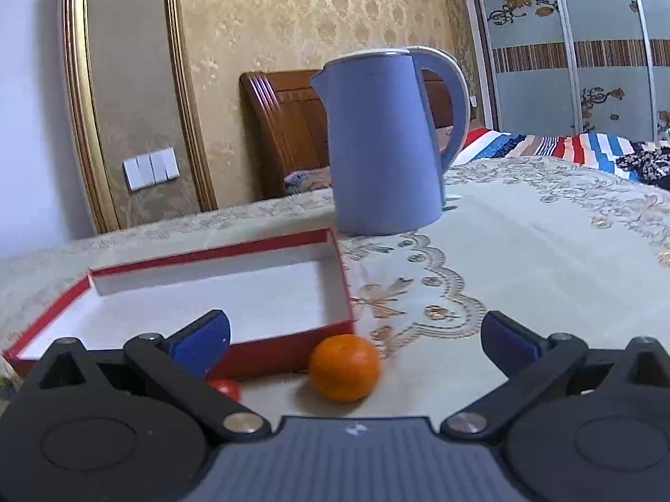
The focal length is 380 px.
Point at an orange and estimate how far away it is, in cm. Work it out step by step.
Position in the image: (346, 367)
Edges: (307, 368), (382, 368)
Apparent span = 382 - 307 = 75 px
True span ≈ 4.4 cm
Depth = focal length * true span / apparent span = 380 * 4.4 / 75 = 22.3 cm
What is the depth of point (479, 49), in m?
3.067
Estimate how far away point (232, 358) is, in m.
0.235
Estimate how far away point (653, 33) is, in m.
2.216
